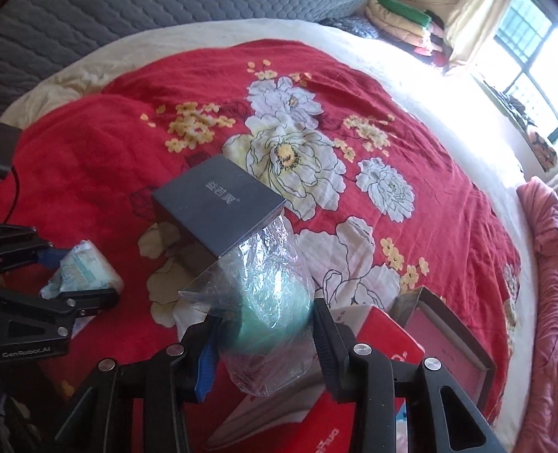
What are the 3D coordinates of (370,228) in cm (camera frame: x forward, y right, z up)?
(26.2, 10.5, -0.2)

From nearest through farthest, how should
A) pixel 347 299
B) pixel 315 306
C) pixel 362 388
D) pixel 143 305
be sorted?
1. pixel 362 388
2. pixel 315 306
3. pixel 143 305
4. pixel 347 299

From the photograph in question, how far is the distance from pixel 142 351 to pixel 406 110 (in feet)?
2.055

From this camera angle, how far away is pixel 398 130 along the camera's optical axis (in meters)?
0.400

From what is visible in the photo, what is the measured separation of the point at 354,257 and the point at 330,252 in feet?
0.087

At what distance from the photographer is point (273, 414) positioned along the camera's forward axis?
0.101 m

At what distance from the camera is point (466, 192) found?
0.396 meters

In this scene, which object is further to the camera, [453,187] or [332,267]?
[453,187]

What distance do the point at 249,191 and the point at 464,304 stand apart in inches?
12.98

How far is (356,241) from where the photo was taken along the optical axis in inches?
9.62

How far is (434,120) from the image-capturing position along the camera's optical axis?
1.801 ft

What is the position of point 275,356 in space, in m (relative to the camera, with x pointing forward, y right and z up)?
(0.089, -0.001, -0.054)

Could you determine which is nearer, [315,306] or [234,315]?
[234,315]

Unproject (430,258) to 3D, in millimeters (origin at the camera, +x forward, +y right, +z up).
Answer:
(278, 208, -40)

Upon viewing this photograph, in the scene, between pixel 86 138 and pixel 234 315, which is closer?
pixel 234 315

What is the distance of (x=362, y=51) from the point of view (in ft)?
2.270

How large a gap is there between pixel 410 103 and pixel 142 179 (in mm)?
680

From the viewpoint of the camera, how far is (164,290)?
18.5 cm

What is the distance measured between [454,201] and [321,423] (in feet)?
1.465

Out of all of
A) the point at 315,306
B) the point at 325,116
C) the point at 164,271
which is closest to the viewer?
the point at 315,306

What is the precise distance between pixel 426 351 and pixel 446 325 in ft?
0.142

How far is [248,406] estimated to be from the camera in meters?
0.129

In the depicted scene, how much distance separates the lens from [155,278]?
0.616 ft
